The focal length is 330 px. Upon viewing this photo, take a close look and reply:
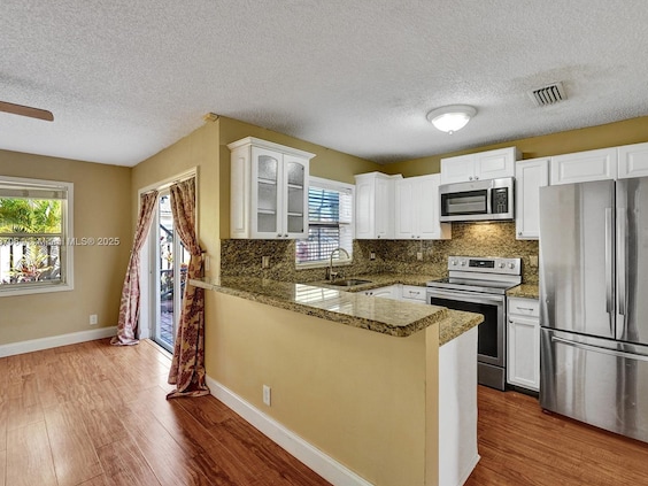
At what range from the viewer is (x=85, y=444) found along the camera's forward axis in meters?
2.40

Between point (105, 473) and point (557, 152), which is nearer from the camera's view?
point (105, 473)

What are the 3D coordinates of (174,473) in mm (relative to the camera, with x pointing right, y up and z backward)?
(-915, -1418, -2071)

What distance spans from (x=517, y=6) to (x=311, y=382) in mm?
2290

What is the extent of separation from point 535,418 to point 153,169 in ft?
16.1

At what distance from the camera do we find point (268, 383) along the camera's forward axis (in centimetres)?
243

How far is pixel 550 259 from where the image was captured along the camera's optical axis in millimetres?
2600

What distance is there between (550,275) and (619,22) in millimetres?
1747

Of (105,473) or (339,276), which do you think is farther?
(339,276)

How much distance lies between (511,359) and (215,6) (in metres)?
3.47

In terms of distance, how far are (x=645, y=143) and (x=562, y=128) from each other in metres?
0.67

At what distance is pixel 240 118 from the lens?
3.04 metres

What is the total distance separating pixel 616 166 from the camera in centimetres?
271

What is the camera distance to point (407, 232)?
13.8 ft

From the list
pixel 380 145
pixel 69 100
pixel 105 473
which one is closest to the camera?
pixel 105 473

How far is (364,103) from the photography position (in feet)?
8.73

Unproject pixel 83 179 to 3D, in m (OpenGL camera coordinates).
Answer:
(-3.31, 0.87, -4.72)

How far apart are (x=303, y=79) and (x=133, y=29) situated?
3.27ft

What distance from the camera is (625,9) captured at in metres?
1.50

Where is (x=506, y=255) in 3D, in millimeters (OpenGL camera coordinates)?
(2080, -145, -3645)

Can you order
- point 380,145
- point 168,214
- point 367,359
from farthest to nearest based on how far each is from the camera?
point 168,214 → point 380,145 → point 367,359

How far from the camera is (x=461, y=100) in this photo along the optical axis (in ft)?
8.36

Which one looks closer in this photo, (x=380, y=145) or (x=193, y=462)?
(x=193, y=462)
